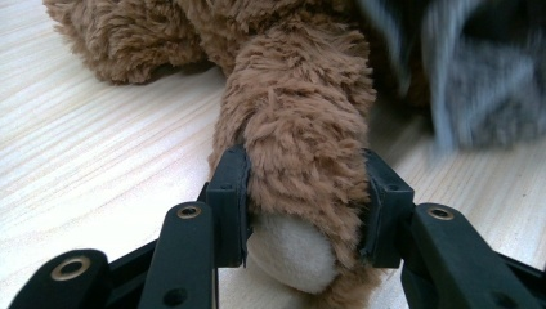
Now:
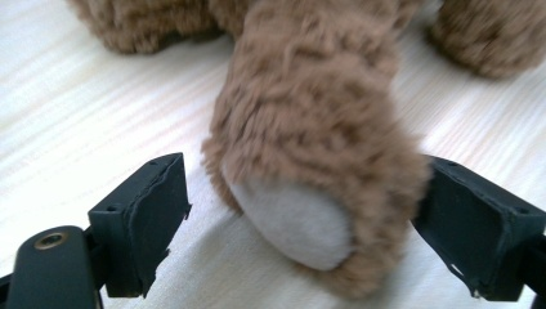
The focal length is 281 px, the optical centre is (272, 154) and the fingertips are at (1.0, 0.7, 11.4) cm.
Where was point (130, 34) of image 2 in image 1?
[124, 66]
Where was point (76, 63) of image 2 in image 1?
[66, 93]
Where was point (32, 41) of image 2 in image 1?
[21, 72]
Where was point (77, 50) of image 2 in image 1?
[68, 81]
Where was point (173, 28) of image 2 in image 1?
[165, 61]
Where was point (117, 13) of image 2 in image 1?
[113, 48]
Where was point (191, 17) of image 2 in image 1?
[183, 52]
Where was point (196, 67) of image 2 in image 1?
[187, 96]
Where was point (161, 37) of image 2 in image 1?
[153, 69]
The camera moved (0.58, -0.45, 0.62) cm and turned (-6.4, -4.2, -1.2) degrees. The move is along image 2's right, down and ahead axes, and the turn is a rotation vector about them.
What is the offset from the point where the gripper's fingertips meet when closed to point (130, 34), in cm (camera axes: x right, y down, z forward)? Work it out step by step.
Same point in image 1: (124, 66)
Lens distortion: small
Corrected for the turn = (124, 66) rotated by (6.4, 4.2, 1.2) degrees = (146, 31)
Disparity in x = 146 - 130 = 16 px
Pixels from centre = 146 - 272 = -126 px
Depth = (focal length × move right - pixels from centre × move ahead) / disparity = (281 × 0.58 - (-126) × 0.62) / 16 = (162.98 - (-78.12)) / 16 = 241.1 / 16 = 15.1 cm
Right of the camera ≈ -7.7 cm
Down from the camera ≈ -6.6 cm
From the fingertips = (right, down, depth) - fingertips = (-7.7, -6.6, 15.1) - (1.0, 0.7, 11.4) = (-8.7, -7.3, 3.7) cm
If I closed now, would that point be between the fingertips? no
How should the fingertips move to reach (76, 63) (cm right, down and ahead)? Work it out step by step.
Same point in image 1: (66, 93)
Lens distortion: small
Corrected for the turn = (66, 93) rotated by (6.4, 4.2, 1.2) degrees = (92, 59)
Disparity in x = 92 - 76 = 16 px
Pixels from centre = 92 - 272 = -180 px
Depth = (focal length × move right - pixels from centre × move ahead) / disparity = (281 × 0.58 - (-180) × 0.62) / 16 = (162.98 - (-111.6)) / 16 = 274.58 / 16 = 17.2 cm
Right of the camera ≈ -12.2 cm
Down from the camera ≈ -5.6 cm
From the fingertips = (right, down, depth) - fingertips = (-12.2, -5.6, 17.2) - (1.0, 0.7, 11.4) = (-13.2, -6.3, 5.8) cm
If I closed now, would that point be between the fingertips? no
